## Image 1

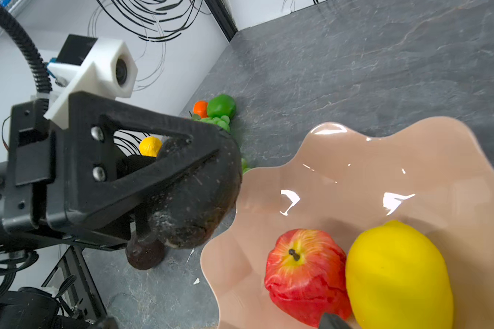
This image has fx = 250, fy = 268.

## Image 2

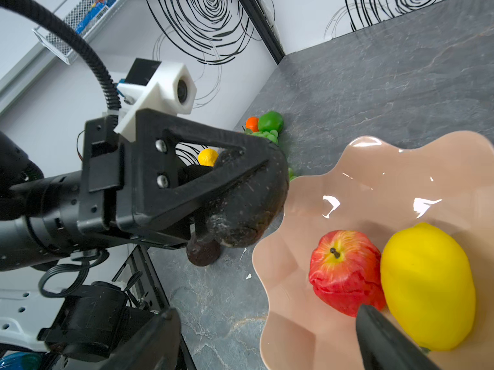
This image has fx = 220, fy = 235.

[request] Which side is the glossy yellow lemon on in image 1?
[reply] right
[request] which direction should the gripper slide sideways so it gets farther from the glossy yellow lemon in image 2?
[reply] left
